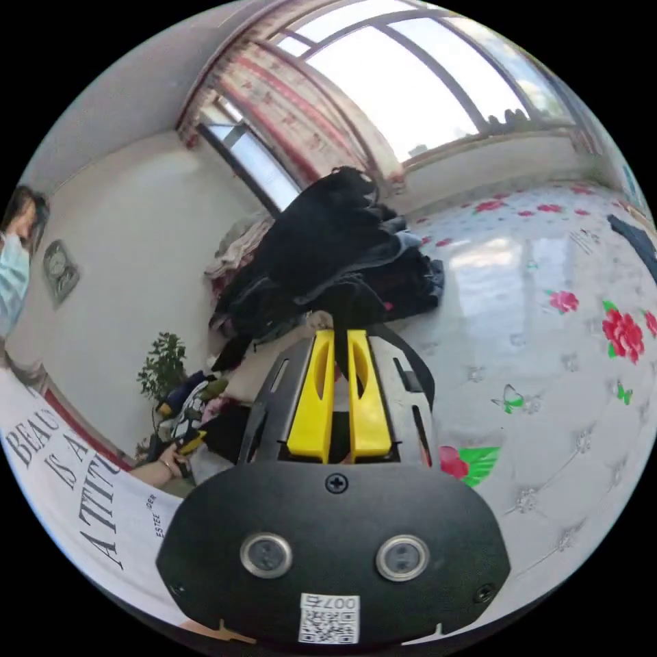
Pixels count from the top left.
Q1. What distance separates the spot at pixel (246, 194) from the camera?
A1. Approx. 155.3 centimeters

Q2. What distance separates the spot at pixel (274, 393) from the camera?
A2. Approx. 7.7 centimeters

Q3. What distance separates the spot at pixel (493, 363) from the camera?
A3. Approx. 26.2 centimeters

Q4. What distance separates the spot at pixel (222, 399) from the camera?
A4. Approx. 71.3 centimeters

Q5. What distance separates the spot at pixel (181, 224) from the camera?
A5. Approx. 110.8 centimeters

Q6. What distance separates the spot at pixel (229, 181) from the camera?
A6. Approx. 139.1 centimeters

